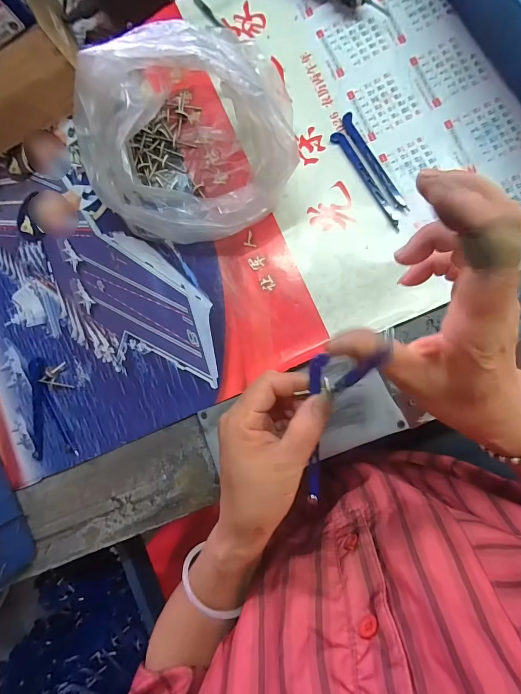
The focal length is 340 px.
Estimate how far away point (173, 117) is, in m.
0.28
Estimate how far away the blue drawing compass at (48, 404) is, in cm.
41.0
